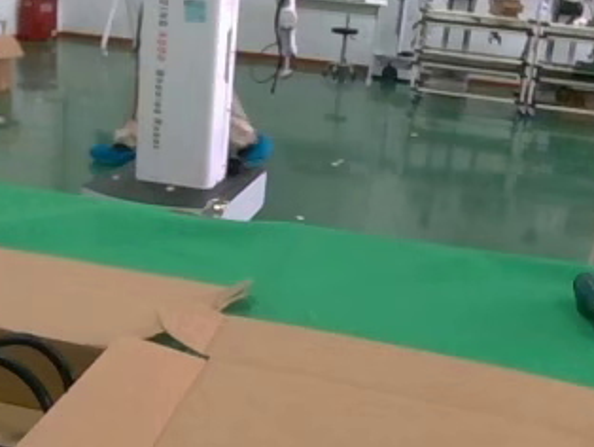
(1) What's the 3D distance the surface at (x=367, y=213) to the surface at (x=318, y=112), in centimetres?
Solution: 210.4 cm
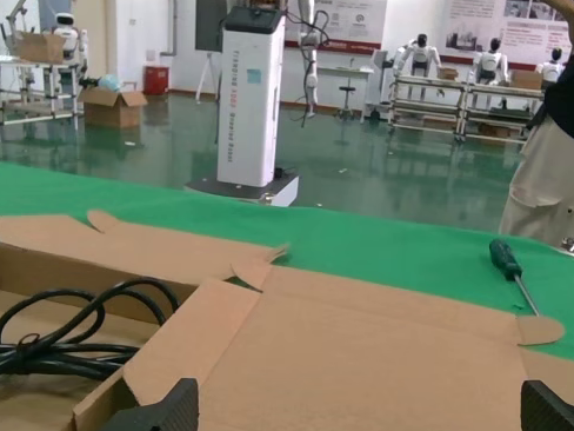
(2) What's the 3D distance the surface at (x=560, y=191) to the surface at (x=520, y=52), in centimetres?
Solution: 578.3 cm
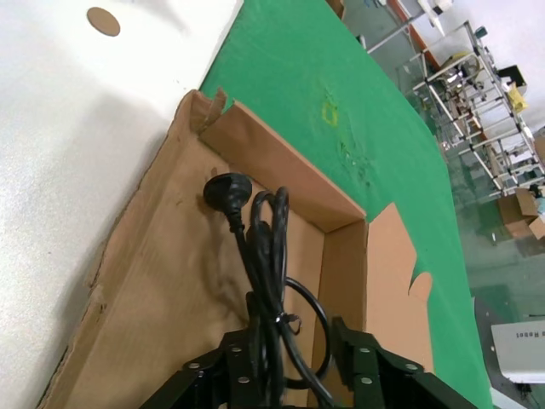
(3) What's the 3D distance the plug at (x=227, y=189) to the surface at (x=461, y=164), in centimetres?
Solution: 455.4 cm
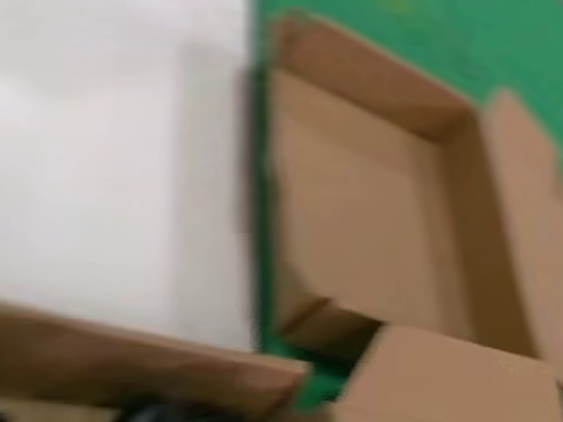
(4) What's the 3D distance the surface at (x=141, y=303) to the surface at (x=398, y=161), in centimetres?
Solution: 27.9 cm
